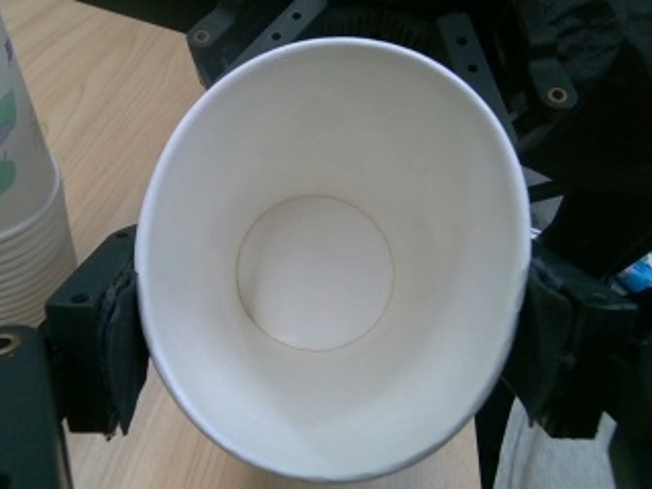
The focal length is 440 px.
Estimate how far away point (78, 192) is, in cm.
31.6
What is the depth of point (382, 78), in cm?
8.6
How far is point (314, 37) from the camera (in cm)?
14.4
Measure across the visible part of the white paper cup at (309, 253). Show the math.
Physical span ≈ 7.1 cm
Edge pixels: (141, 215), (518, 301)
Span in the image = √((518 - 141)² + (301 - 215)²) = 387 px
